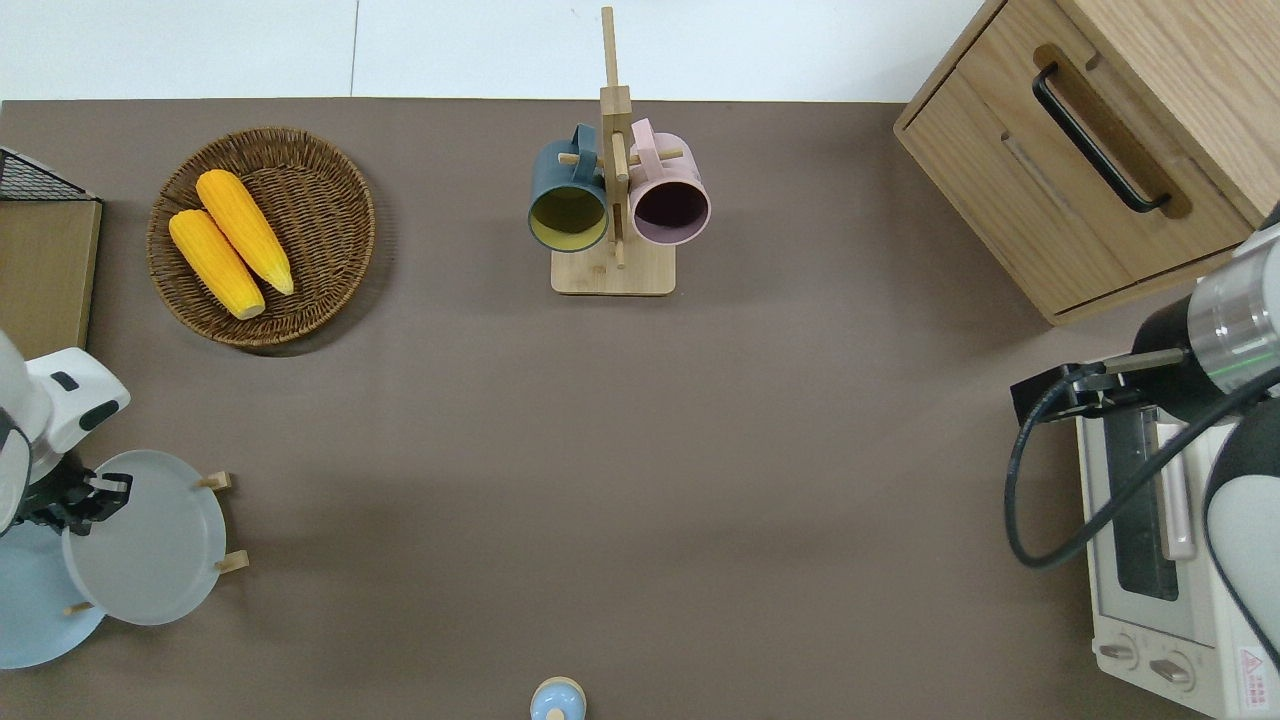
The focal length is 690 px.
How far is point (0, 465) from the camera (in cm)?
43.2
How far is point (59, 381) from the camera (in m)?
0.550
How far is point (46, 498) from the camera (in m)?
0.566
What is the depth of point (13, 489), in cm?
44.9
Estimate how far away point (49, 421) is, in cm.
51.9
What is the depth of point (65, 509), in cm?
61.4
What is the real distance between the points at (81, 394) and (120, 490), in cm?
12.4
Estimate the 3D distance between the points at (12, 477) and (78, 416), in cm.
10.6
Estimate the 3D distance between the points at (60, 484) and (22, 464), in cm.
13.9
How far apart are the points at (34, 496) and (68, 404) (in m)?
0.083
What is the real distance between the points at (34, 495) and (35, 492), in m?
0.003
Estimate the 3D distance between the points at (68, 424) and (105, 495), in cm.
12.9
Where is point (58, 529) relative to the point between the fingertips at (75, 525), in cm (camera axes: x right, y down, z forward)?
0.3, -0.2, -2.4
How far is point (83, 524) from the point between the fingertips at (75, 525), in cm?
2.5
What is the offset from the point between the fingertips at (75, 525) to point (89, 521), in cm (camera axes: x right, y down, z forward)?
2.6, -0.8, -1.6
